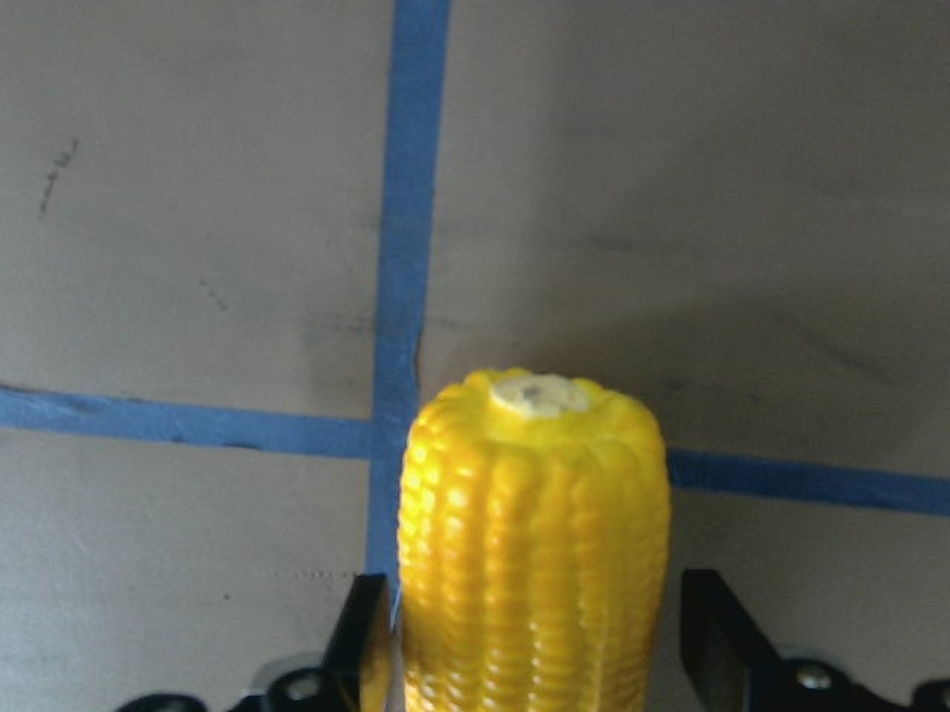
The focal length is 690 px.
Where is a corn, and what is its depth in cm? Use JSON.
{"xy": [536, 503], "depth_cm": 11.4}
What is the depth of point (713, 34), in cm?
12.5
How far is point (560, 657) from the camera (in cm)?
12.1
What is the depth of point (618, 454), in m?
0.120
